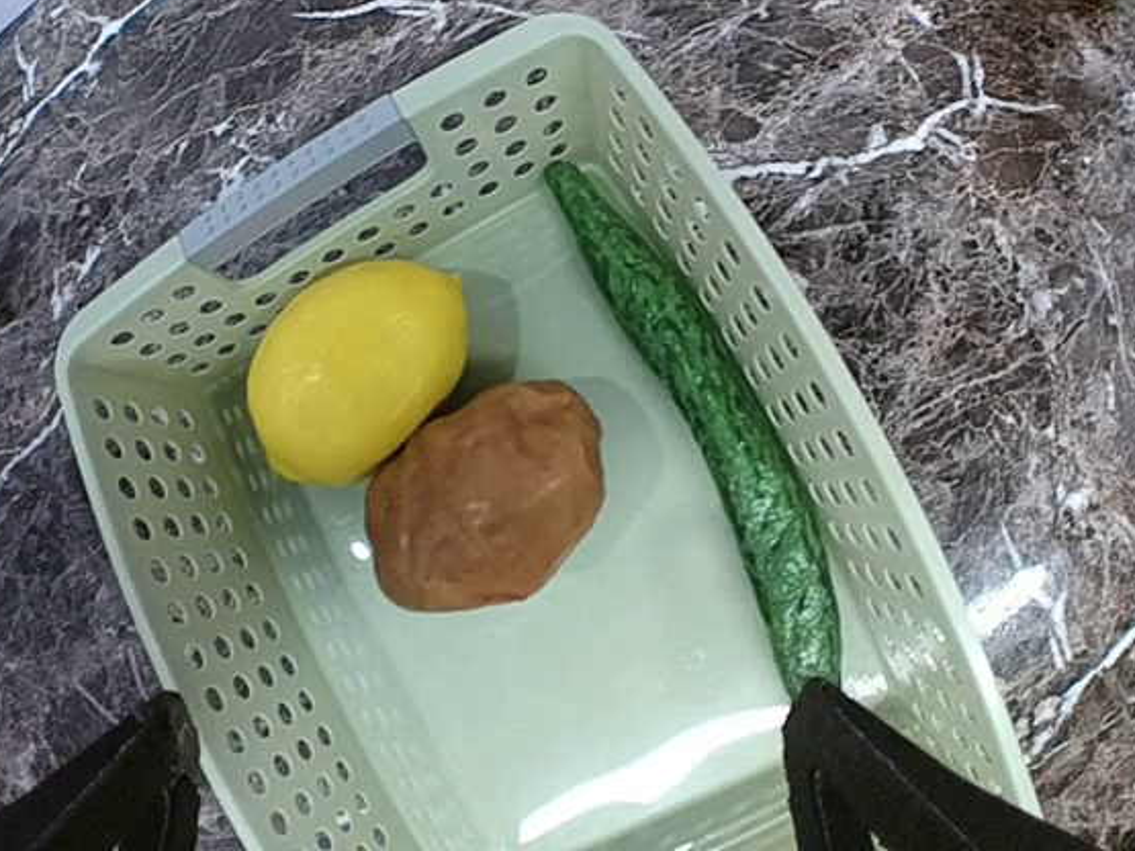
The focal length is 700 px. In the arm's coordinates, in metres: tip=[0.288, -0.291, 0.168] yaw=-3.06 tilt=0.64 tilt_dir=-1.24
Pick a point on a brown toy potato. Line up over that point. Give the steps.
Brown toy potato: at (491, 491)
Going straight down, the gripper lands at: (569, 595)
Offset right in the picture ≈ -0.017 m
Offset up in the picture ≈ 0.038 m
Picture right, in the arm's axes = (cos(yaw), sin(yaw)) = (cos(-3.06), sin(-3.06)) = (-0.997, -0.082)
Picture up, in the arm's axes = (-sin(yaw), cos(yaw)) = (0.082, -0.997)
Move = offset right · picture right + offset up · picture up = -0.017 · (-0.997, -0.082) + 0.038 · (0.082, -0.997) = (0.020, -0.036) m
Target = tip + move = (0.288, -0.291) + (0.020, -0.036) = (0.308, -0.327) m
Length of the move = √(0.020² + (-0.036)²) = 0.041 m
Lined up before the move (within 0.02 m)? 0.041 ≥ 0.02, so no
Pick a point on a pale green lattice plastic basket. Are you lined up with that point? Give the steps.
Pale green lattice plastic basket: at (602, 712)
Going straight down, the gripper lands at: (569, 595)
Offset right in the picture ≈ 0.012 m
Offset up in the picture ≈ -0.044 m
Picture right, in the arm's axes = (cos(yaw), sin(yaw)) = (cos(-3.06), sin(-3.06)) = (-0.997, -0.082)
Picture up, in the arm's axes = (-sin(yaw), cos(yaw)) = (0.082, -0.997)
Move = offset right · picture right + offset up · picture up = 0.012 · (-0.997, -0.082) + (-0.044) · (0.082, -0.997) = (-0.016, 0.043) m
Target = tip + move = (0.288, -0.291) + (-0.016, 0.043) = (0.272, -0.248) m
Length of the move = √((-0.016)² + 0.043²) = 0.046 m
Lined up (within 0.02 m)? 0.046 ≥ 0.02, so no
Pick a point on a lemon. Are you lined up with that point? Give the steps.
Lemon: at (365, 350)
Going straight down, the gripper lands at: (569, 595)
Offset right in the picture ≈ -0.057 m
Offset up in the picture ≈ 0.082 m
Picture right, in the arm's axes = (cos(yaw), sin(yaw)) = (cos(-3.06), sin(-3.06)) = (-0.997, -0.082)
Picture up, in the arm's axes = (-sin(yaw), cos(yaw)) = (0.082, -0.997)
Move = offset right · picture right + offset up · picture up = -0.057 · (-0.997, -0.082) + 0.082 · (0.082, -0.997) = (0.064, -0.077) m
Target = tip + move = (0.288, -0.291) + (0.064, -0.077) = (0.352, -0.368) m
Length of the move = √(0.064² + (-0.077)²) = 0.100 m
Lined up (within 0.02 m)? 0.100 ≥ 0.02, so no
